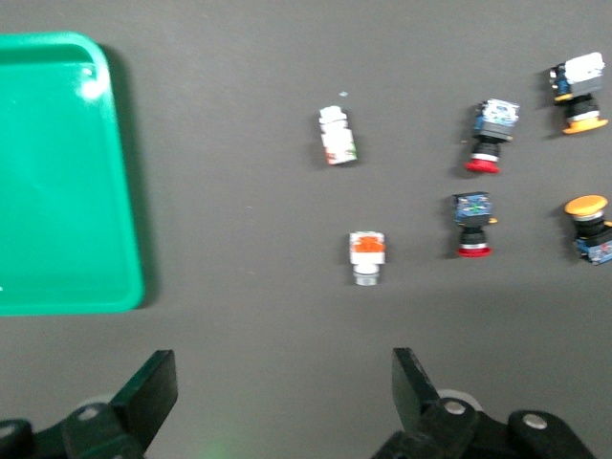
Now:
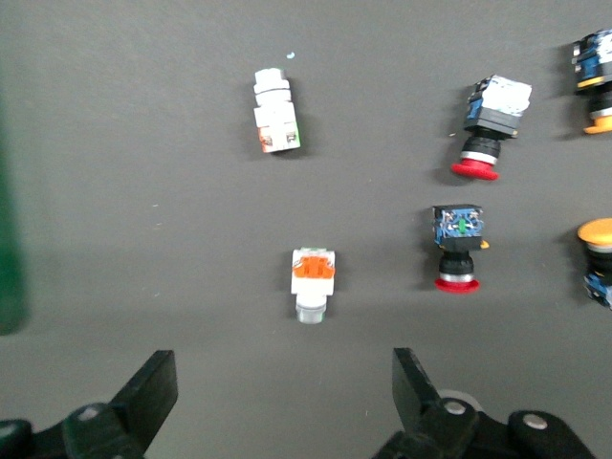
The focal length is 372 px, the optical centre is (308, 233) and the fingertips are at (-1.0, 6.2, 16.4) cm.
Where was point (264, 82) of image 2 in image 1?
[328, 116]
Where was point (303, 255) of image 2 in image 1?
[359, 236]
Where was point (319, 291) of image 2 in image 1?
[372, 261]
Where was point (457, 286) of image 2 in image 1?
[474, 252]
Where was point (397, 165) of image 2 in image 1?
[424, 167]
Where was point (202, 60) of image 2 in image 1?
[280, 102]
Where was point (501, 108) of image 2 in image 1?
[498, 121]
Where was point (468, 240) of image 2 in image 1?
[479, 218]
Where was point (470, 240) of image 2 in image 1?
[482, 217]
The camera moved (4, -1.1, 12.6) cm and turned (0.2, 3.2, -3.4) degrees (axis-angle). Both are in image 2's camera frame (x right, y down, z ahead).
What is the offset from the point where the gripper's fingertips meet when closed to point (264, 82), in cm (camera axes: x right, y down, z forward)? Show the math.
Same point in image 1: (328, 116)
Lens distortion: small
Corrected for the turn = (328, 116) rotated by (-0.2, -3.2, 3.4) degrees = (314, 118)
Disparity in x = 314 - 264 = 50 px
Pixels from centre = 314 - 308 = 6 px
Depth = (focal length * move right - pixels from centre * move ahead) / disparity = (372 * 4 - 6 * 12.6) / 50 = (1488 - 75.6) / 50 = 1412.4 / 50 = 28.2 cm
Right of the camera = (x - centre x) * depth / focal length = (264 - 308) * 28.2 / 372 = -3.3 cm
Down from the camera = (y - centre y) * depth / focal length = (82 - 233) * 28.2 / 372 = -11.4 cm
Offset = (right, down, depth) - fingertips = (-3.3, -11.4, 28.2) - (-1.0, 6.2, 16.4) = (-2.3, -17.6, 11.8) cm
If I closed now, would that point be between the fingertips? no
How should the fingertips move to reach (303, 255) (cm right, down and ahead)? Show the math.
Same point in image 1: (359, 236)
Lens distortion: small
Corrected for the turn = (359, 236) rotated by (-0.2, -3.2, 3.4) degrees = (338, 240)
Disparity in x = 338 - 303 = 35 px
Pixels from centre = 338 - 308 = 30 px
Depth = (focal length * move right - pixels from centre * move ahead) / disparity = (372 * 4 - 30 * 12.6) / 35 = (1488 - 378) / 35 = 1110 / 35 = 31.7 cm
Right of the camera = (x - centre x) * depth / focal length = (303 - 308) * 31.7 / 372 = -0.4 cm
Down from the camera = (y - centre y) * depth / focal length = (255 - 233) * 31.7 / 372 = 1.9 cm
Offset = (right, down, depth) - fingertips = (-0.4, 1.9, 31.7) - (-1.0, 6.2, 16.4) = (0.6, -4.3, 15.3) cm
If I closed now, would that point be between the fingertips? no
